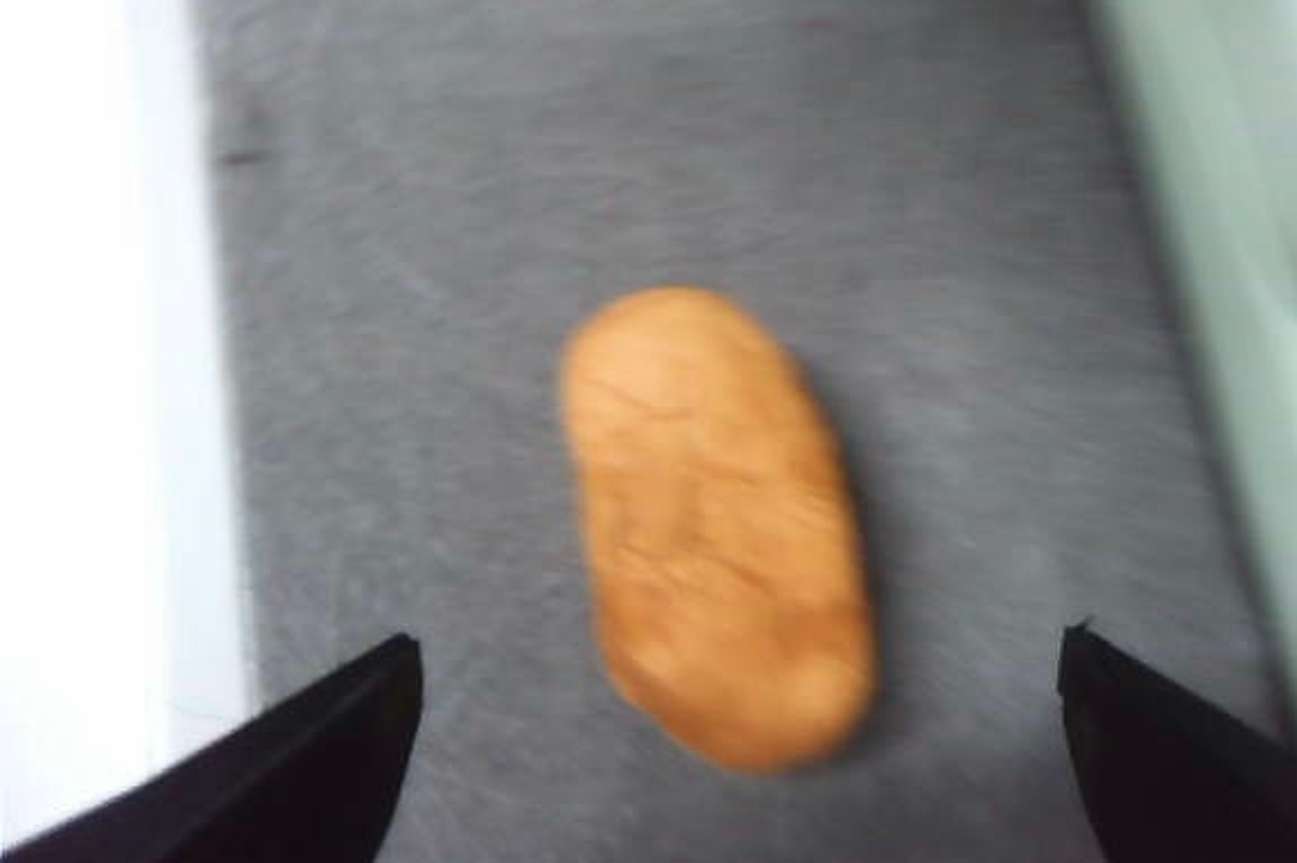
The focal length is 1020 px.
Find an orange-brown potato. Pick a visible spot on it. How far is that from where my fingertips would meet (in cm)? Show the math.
Where the fingertips would meet: pixel (749, 665), depth ~ 12.3 cm
Orange-brown potato: pixel (730, 611), depth ~ 17.7 cm
Forward = object depth - fingertip depth = 17.7 - 12.3 = 5.4 cm
Right of the fingertips ~ -0.3 cm
Down from the fingertips ~ 0.3 cm
Straight-line distance = sqrt(forward**2 + right**2 + down**2) = sqrt(5.4**2 + (-0.3)**2 + 0.3**2) = 5.4 cm
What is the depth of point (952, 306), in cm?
24.2
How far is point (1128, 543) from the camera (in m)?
0.234
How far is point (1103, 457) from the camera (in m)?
0.238
